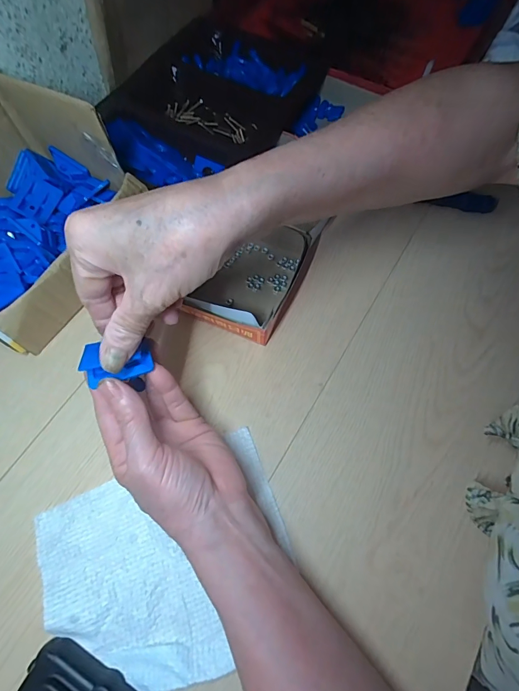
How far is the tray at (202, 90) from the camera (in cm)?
48.3
